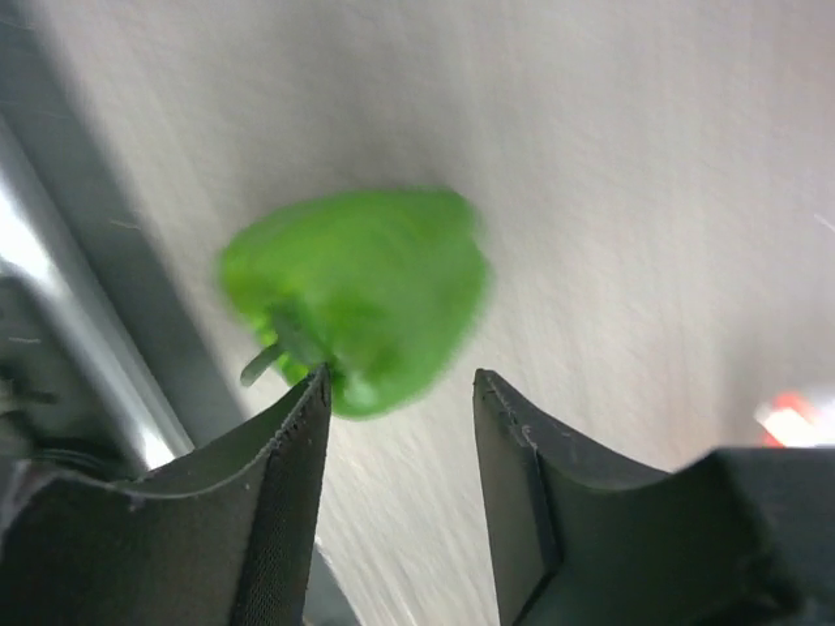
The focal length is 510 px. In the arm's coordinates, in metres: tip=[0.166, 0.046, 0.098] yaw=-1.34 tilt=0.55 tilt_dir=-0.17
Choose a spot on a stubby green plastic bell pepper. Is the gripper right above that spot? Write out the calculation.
Stubby green plastic bell pepper: pixel (363, 283)
Going straight down, the gripper lands at: (392, 349)
Error right in the picture: about -0.008 m
Error up in the picture: about 0.019 m
Picture right, in the arm's axes = (cos(yaw), sin(yaw)) = (cos(-1.34), sin(-1.34)) = (0.229, -0.973)
Picture up, in the arm's axes = (-sin(yaw), cos(yaw)) = (0.973, 0.229)
Move = error right * picture right + error up * picture up = -0.008 * (0.229, -0.973) + 0.019 * (0.973, 0.229) = (0.017, 0.012) m
Goal = tip + move = (0.166, 0.046) + (0.017, 0.012) = (0.183, 0.058) m
Length of the move = sqrt(0.017^2 + 0.012^2) = 0.021 m
Lined up (within 0.02 m)? 0.021 >= 0.02, so no
